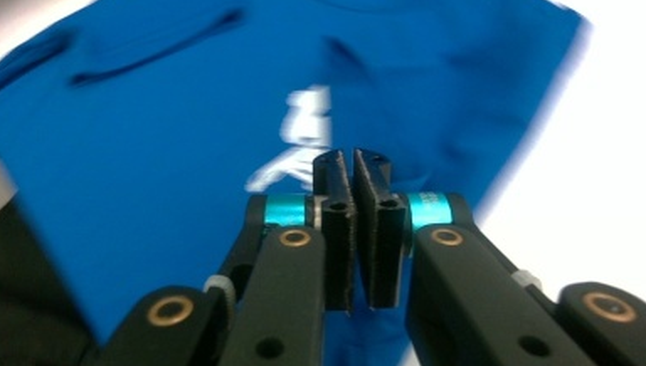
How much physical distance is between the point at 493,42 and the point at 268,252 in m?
0.14

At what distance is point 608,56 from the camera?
0.15 meters

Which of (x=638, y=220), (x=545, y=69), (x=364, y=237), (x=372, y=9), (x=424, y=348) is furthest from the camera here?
(x=372, y=9)

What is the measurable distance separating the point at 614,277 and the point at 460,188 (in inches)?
2.13

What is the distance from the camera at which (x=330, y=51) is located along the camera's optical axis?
18.2cm

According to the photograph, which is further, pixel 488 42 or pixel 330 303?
pixel 488 42

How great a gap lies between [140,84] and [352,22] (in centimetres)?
12.5

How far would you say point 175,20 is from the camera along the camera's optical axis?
227mm

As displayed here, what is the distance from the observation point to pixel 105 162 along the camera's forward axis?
185mm

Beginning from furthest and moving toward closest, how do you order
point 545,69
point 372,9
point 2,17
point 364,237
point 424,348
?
point 2,17, point 372,9, point 545,69, point 364,237, point 424,348

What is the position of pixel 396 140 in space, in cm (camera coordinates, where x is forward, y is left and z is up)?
(14.9, -2.9, 1.7)

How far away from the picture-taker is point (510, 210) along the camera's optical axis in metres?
0.14

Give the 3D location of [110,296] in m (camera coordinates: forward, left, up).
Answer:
(0.152, 0.091, -0.049)

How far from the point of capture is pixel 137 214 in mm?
164

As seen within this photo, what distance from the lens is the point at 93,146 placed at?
7.56 inches

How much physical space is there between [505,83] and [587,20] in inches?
2.08

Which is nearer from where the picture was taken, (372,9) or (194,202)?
(194,202)

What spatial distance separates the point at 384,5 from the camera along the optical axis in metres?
0.18

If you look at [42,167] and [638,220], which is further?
[42,167]

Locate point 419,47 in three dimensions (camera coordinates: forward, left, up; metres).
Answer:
(0.167, -0.044, 0.061)

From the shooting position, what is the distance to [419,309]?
73 millimetres

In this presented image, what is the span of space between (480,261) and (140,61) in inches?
8.73

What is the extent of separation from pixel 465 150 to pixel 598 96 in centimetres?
5.7
